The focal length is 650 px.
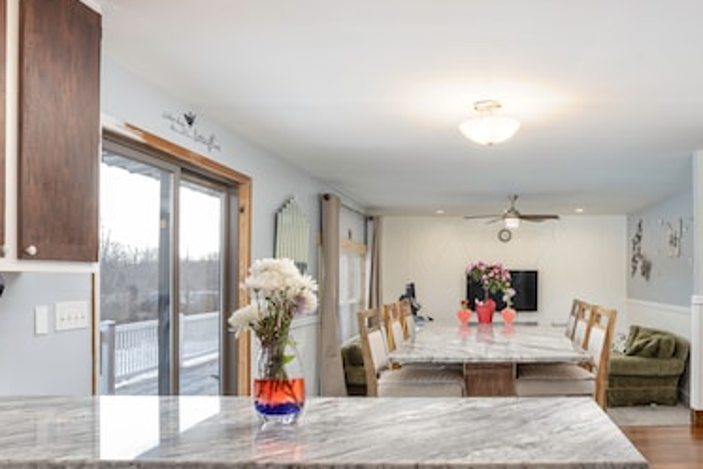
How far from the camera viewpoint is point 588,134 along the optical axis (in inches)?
176

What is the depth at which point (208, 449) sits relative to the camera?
160 cm

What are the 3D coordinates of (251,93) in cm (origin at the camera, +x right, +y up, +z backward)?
(-53, 77, -371)

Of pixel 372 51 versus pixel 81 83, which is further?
pixel 372 51

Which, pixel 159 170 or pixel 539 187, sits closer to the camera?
pixel 159 170

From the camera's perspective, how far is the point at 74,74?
227 cm

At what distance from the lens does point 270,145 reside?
5198mm

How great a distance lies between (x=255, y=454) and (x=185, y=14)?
1.81 m

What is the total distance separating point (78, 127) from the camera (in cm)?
229

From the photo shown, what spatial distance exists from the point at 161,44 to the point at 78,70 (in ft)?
2.49

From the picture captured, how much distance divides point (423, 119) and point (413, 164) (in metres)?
1.76

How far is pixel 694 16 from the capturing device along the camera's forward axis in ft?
7.84

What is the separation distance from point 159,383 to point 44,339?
1.31m

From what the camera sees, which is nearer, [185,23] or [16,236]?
[16,236]

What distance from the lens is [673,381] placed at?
19.9 ft

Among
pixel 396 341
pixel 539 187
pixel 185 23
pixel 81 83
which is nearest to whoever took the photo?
pixel 81 83

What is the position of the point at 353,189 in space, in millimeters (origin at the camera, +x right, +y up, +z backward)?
(46, 530, -7833)

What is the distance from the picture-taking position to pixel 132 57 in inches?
125

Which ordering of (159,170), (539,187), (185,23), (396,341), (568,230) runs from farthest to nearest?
(568,230)
(539,187)
(396,341)
(159,170)
(185,23)

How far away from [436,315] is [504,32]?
27.4 ft

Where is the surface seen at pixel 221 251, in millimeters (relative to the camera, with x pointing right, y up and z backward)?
(-904, -128, -4771)

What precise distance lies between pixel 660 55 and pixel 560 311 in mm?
7835

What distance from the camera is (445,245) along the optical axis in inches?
421
